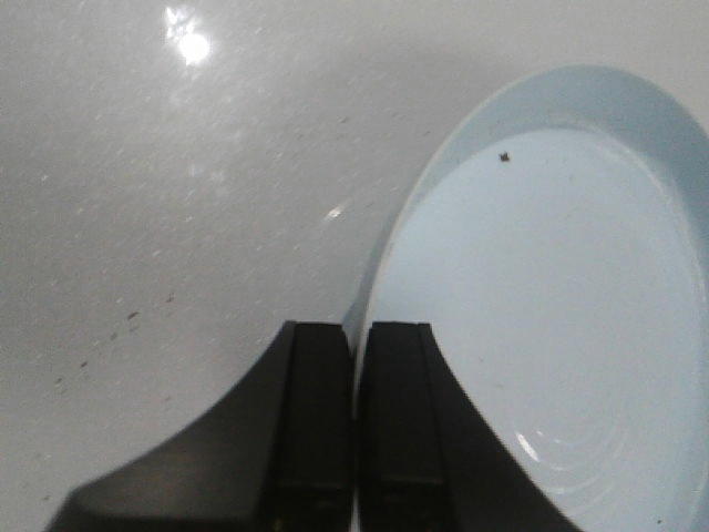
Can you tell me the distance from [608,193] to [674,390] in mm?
75

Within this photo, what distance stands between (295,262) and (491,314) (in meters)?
0.065

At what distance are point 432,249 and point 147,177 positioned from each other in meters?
0.091

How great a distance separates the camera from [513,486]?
0.072m

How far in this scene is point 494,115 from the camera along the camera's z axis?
15.4cm

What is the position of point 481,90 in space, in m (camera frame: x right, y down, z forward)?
(0.048, -0.058, 0.208)

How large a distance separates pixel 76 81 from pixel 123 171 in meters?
0.031

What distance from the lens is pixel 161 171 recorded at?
17.1cm

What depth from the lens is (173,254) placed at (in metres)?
0.168

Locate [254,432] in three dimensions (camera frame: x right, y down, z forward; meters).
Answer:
(-0.014, 0.027, 0.077)

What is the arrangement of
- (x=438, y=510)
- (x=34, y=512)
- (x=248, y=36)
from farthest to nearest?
(x=248, y=36) → (x=34, y=512) → (x=438, y=510)

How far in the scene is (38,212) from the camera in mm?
159

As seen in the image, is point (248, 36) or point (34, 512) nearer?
point (34, 512)

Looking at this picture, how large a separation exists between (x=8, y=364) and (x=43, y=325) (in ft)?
0.044

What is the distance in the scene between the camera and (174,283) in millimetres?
167

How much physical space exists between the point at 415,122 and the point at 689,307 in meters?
0.118

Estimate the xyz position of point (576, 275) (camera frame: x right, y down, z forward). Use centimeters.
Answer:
(6.9, 1.1, 17.0)

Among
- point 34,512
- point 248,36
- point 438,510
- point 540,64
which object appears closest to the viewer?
point 438,510

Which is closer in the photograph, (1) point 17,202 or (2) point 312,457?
(2) point 312,457

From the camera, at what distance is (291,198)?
0.181 meters

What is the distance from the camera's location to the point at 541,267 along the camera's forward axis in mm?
165

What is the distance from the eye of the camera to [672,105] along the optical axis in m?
0.172
